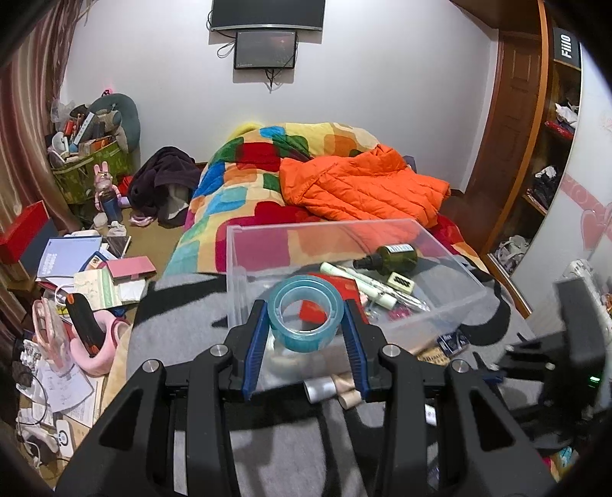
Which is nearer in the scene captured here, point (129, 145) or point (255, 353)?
point (255, 353)

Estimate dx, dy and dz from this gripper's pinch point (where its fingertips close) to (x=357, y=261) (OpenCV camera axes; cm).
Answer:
(6.7, -1.6, 16.9)

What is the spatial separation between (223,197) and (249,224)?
0.212 meters

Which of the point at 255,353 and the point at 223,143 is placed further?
the point at 223,143

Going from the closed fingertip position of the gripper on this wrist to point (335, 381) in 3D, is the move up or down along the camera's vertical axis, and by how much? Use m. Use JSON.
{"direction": "down", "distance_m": 0.077}

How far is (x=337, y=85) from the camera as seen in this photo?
138.6 cm

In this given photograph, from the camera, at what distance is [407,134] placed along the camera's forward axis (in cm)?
170.2

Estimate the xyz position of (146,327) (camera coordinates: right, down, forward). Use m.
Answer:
(-0.185, 0.092, 0.214)

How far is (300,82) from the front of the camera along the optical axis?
1344 mm

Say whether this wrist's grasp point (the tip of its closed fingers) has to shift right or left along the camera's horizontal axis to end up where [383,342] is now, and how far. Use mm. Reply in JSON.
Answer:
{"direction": "right", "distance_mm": 31}

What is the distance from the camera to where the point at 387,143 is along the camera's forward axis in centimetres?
174.0

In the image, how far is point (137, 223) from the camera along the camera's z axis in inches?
30.59

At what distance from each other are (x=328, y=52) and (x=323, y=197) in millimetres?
1375

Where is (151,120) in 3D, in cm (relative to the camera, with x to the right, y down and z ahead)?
(-113.1, -92.5, 125.7)

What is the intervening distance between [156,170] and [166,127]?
0.908 m

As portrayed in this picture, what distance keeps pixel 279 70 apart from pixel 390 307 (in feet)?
5.390

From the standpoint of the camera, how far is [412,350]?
191 mm

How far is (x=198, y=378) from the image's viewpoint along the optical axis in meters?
0.060

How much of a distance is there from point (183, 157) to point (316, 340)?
3.369 ft

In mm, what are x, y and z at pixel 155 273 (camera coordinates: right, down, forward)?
(-457, 80, 606)

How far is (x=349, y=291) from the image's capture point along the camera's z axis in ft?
0.758

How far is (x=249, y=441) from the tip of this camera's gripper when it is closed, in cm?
12.9

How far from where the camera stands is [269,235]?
0.878ft

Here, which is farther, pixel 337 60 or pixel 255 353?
pixel 337 60

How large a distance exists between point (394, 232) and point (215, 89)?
160.4cm

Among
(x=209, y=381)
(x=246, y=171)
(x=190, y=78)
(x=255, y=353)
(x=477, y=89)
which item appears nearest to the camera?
(x=209, y=381)

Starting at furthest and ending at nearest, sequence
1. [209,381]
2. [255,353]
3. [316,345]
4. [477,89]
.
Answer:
[477,89]
[316,345]
[255,353]
[209,381]
